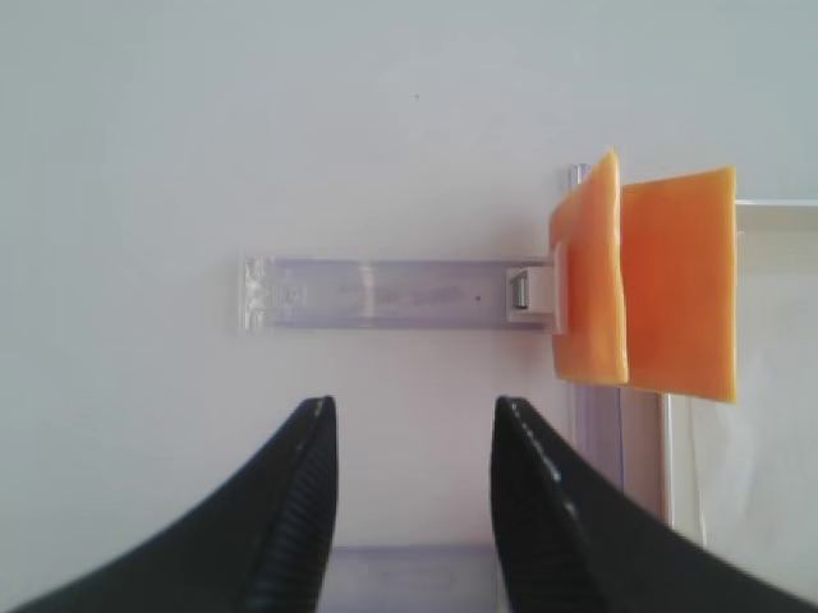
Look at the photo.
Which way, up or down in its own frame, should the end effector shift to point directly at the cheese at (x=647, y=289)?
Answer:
down
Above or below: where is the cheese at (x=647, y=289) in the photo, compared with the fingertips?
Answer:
above
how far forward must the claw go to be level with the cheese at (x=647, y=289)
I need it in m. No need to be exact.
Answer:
0.14 m
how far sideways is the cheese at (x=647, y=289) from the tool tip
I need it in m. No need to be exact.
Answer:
0.10 m right
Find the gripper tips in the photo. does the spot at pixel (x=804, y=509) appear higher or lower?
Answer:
lower
